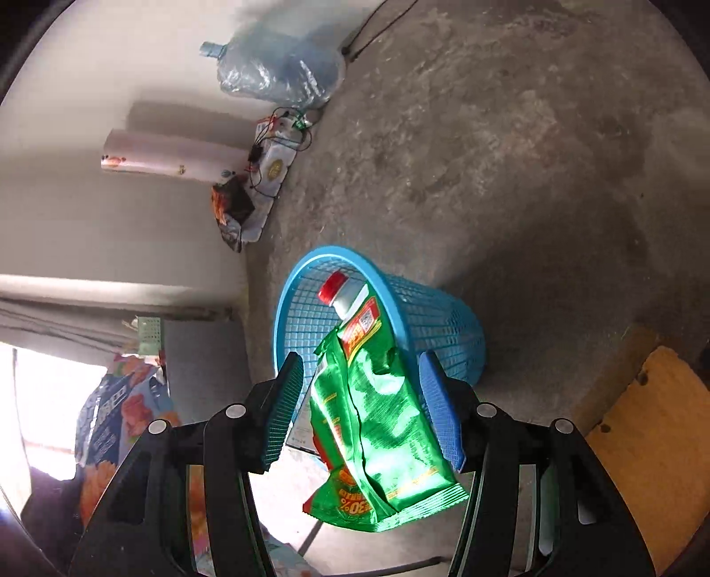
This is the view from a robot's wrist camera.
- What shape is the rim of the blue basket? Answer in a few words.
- Round, like a ring
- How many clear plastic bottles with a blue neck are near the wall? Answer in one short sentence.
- There is one clear plastic bottle near the wall.
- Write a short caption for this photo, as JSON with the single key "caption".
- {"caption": "A gripper holds a shiny green packet in front of a blue plastic basket on a bare grey floor."}
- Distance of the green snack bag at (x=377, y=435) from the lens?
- About 160 mm.
